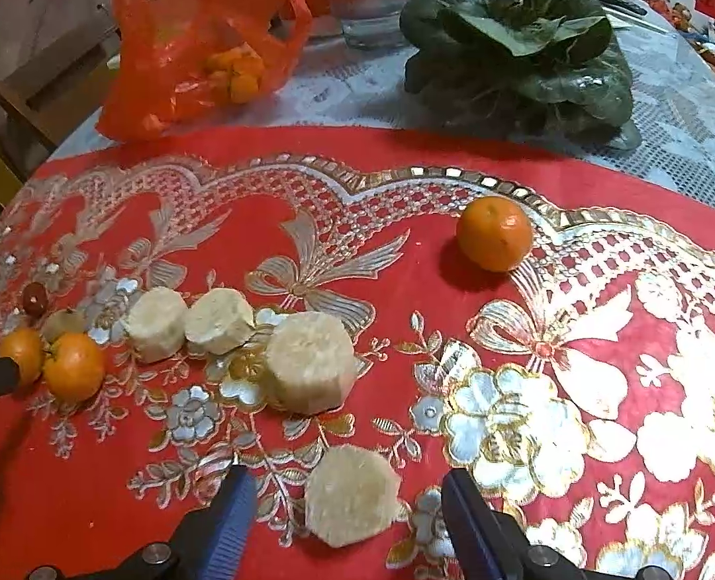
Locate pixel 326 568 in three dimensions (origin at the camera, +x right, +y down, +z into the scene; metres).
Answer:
(-0.010, 0.093, 0.113)

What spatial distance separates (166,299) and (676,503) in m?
0.235

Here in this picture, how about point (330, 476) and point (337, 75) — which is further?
point (337, 75)

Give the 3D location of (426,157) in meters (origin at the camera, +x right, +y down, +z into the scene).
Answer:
(0.040, -0.079, 0.229)

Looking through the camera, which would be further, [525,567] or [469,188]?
[469,188]

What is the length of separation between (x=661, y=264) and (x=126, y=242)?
313 millimetres

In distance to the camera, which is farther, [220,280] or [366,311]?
[220,280]

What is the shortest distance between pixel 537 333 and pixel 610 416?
4.5 centimetres

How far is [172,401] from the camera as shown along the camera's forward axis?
0.533 feet

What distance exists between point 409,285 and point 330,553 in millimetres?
113

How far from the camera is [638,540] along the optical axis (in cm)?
9.6

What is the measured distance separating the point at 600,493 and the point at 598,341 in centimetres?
6.1

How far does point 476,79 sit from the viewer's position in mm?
234

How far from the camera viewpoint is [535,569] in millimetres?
62

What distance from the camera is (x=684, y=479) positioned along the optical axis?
104 millimetres

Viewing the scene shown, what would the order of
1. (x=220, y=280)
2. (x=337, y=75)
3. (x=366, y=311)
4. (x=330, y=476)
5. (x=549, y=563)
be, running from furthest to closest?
(x=337, y=75) → (x=220, y=280) → (x=366, y=311) → (x=330, y=476) → (x=549, y=563)

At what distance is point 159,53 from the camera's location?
8.82 inches

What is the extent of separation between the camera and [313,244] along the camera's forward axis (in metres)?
0.201

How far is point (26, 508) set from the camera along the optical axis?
14.0 cm

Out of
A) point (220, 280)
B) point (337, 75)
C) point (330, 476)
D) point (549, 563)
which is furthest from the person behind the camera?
point (337, 75)

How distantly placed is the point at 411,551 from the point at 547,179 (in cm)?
19.6

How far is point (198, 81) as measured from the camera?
30.3 centimetres

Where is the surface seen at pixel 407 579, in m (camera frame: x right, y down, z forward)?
(0.017, 0.092, 0.107)
